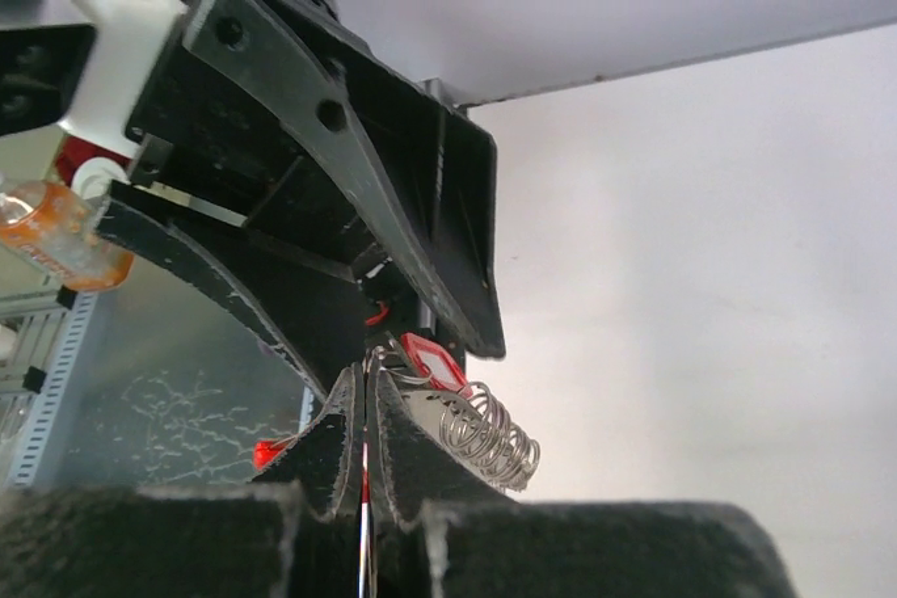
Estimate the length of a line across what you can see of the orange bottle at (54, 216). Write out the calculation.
Real size ≈ 9.6 cm
Opposite edges: (27, 257), (72, 191)
Apparent size = √((72 − 27)² + (257 − 191)²) = 80 px
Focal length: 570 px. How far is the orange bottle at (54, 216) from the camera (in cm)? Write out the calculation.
Depth = focal length × real size / apparent size = 570 × 9.6 / 80 = 68.4 cm
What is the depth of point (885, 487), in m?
0.393
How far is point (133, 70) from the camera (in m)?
0.166
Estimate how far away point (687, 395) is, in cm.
46.4
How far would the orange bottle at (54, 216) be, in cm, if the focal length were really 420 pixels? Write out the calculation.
Depth = focal length × real size / apparent size = 420 × 9.6 / 80 = 50.4 cm
